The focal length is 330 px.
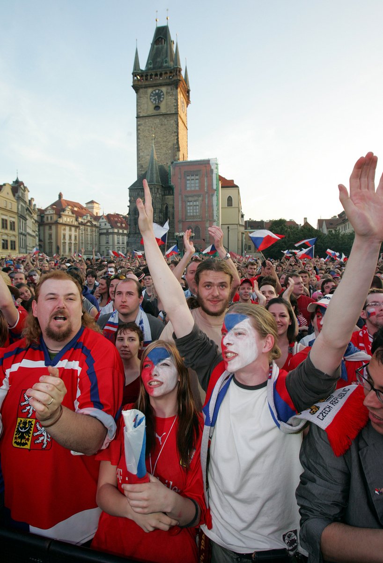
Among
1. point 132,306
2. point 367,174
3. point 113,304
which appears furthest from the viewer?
point 113,304

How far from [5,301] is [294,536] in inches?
109

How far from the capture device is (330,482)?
56.2 inches

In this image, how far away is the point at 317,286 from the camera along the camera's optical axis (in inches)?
324

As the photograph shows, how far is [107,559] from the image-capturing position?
1348 millimetres

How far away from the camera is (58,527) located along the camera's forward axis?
183cm

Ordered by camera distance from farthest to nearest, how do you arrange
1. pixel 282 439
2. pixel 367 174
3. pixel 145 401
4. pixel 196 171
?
pixel 196 171, pixel 145 401, pixel 282 439, pixel 367 174

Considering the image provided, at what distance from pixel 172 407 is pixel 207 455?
1.09ft

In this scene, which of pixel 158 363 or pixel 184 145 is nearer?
pixel 158 363

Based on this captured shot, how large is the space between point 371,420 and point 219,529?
0.99 meters

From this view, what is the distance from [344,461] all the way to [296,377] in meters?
0.39

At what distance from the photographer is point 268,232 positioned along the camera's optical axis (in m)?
10.5

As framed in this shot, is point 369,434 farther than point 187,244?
No

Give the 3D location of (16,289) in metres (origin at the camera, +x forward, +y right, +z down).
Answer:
(4.85, -2.54, 0.11)

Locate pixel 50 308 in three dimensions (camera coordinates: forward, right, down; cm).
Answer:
(207, -88, 16)

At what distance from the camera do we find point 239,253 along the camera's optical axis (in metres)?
63.3

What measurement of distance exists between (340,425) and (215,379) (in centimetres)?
70

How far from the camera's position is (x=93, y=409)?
182 centimetres

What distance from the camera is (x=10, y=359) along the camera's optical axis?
207 centimetres

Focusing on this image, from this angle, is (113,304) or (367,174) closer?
(367,174)

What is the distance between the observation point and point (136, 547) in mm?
1696

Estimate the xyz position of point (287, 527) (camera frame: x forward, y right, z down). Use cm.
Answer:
(173, 50, 127)

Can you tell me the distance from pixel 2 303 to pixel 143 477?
7.01ft
